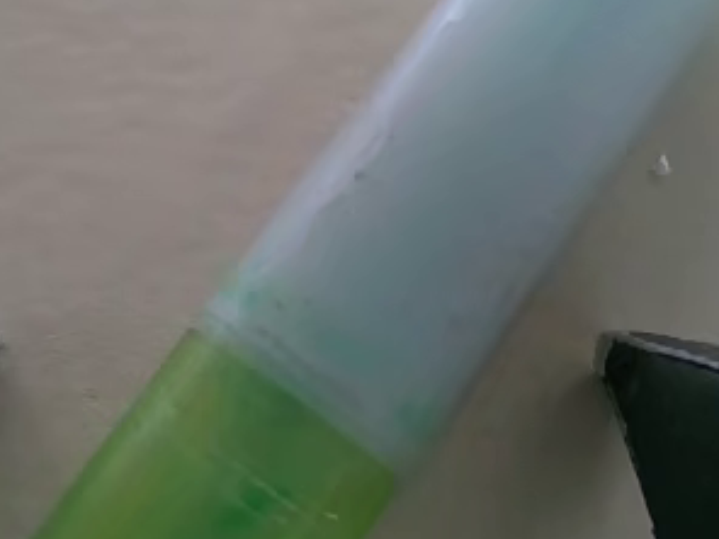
Prompt: Pixel column 387, row 265 — depth? Give it in m.
Response: 0.092m

Prompt: Pixel column 518, row 491 — depth? Give it in m.
Response: 0.103m

Prompt: Pixel column 117, row 375 — depth? Give it in m.
Response: 0.099m

Prompt: Pixel column 6, row 193 — depth? Give it in m.
Response: 0.104m

Prompt: Pixel column 59, row 185 — depth? Give it in m.
Response: 0.105m

Prompt: Pixel column 76, row 348 — depth? Give it in m.
Response: 0.098m

Prompt: Please tell me the depth of pixel column 132, row 438 as seen from the camera. Give it in m.
Response: 0.087m

